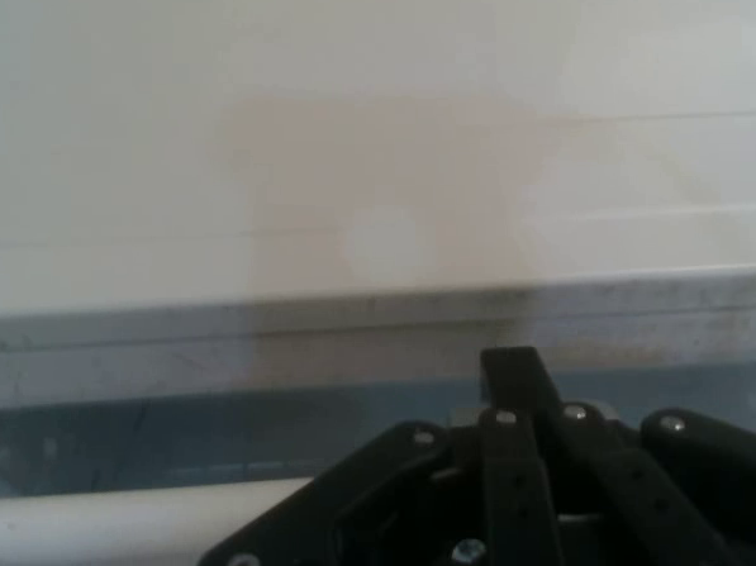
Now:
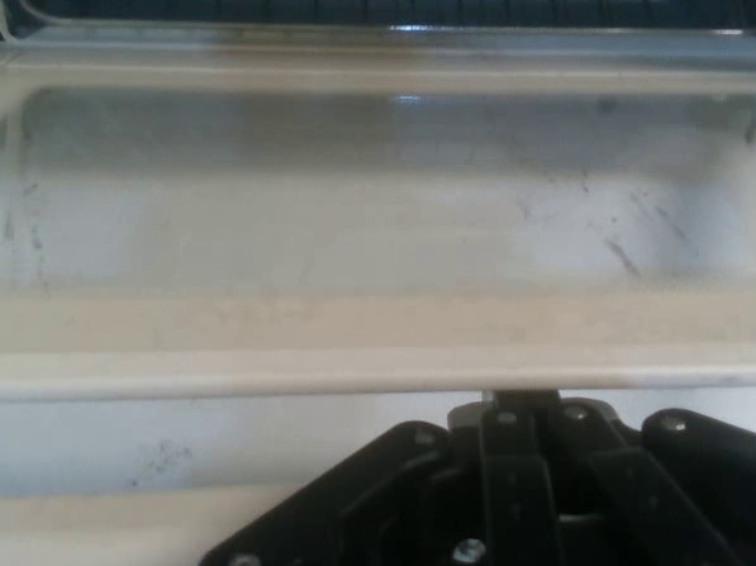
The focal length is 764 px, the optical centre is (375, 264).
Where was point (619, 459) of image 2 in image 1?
on the gripper
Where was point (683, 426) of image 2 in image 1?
on the gripper
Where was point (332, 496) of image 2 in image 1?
on the gripper
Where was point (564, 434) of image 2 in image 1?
on the gripper
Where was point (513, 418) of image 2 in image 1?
on the gripper
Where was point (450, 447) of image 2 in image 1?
on the gripper
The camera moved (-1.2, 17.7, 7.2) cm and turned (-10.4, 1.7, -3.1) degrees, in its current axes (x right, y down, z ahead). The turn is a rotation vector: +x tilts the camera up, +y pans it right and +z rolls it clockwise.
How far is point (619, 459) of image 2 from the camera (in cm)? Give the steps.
In image 1: it moves with the camera, so can't triangulate
Estimated depth: about 11.5 cm
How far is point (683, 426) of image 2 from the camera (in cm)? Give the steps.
In image 1: it moves with the camera, so can't triangulate
Estimated depth: about 13.5 cm
